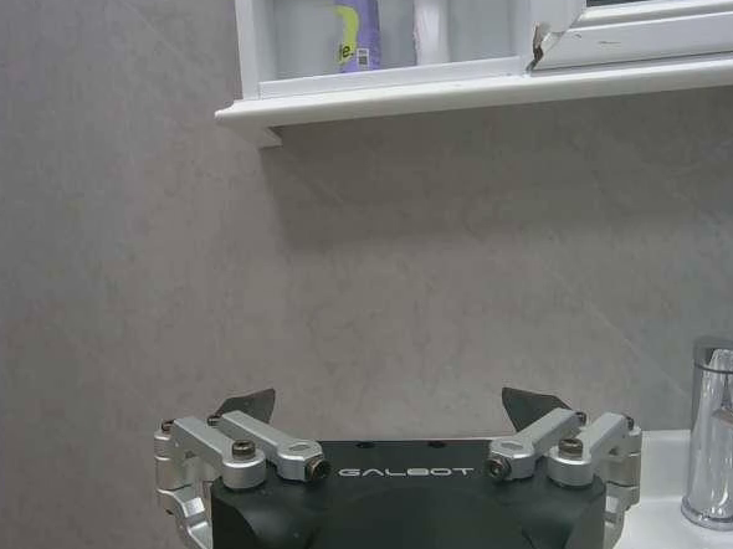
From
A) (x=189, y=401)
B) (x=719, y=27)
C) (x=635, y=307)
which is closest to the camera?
(x=719, y=27)

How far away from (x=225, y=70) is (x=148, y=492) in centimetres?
55.0

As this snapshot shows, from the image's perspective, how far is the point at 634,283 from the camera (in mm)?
559

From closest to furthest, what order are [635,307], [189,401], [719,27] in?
[719,27]
[635,307]
[189,401]

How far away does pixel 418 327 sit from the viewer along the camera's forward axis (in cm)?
58.5

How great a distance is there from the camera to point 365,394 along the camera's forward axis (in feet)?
1.960

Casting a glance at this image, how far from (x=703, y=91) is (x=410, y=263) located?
14.68 inches

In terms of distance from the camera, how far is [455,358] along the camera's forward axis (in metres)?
0.584

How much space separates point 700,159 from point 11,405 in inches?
35.63

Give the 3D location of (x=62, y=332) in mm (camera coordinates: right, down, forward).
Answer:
(-396, 75, 629)

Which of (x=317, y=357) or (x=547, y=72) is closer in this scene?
(x=547, y=72)

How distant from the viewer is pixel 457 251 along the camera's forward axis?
0.574 meters

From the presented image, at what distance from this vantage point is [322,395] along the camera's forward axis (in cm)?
60.3

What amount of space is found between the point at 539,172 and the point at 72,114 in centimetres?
57.2

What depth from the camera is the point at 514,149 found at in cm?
56.0

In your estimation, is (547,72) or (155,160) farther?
(155,160)

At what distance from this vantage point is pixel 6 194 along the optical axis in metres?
0.624

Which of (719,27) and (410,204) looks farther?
(410,204)

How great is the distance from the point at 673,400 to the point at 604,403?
7.9 centimetres

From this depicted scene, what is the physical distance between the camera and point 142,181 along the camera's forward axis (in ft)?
1.985

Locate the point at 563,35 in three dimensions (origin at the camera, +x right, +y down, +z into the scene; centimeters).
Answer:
(17.6, -21.3, 43.8)

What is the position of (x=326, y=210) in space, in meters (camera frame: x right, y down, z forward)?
(-0.048, -0.076, 0.585)

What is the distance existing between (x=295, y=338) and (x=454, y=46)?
1.276 feet
